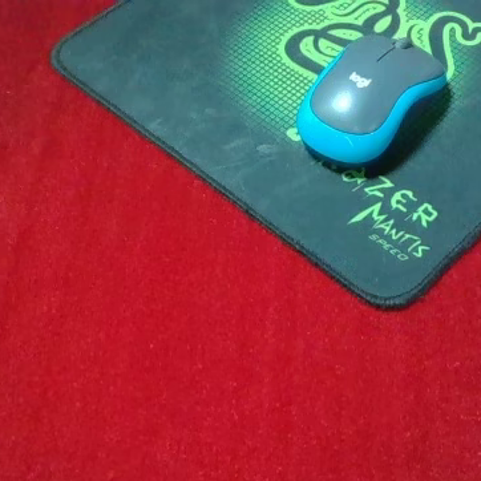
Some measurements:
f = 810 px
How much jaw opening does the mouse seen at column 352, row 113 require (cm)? About 5.1 cm across.
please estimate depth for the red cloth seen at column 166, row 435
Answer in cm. It's 37.0 cm away.
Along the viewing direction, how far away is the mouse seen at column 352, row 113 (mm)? I'd estimate 420 mm.
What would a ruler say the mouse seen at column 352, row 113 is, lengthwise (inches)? Estimated 3.3 in.
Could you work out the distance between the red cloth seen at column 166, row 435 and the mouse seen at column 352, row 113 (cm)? It's about 19.1 cm.
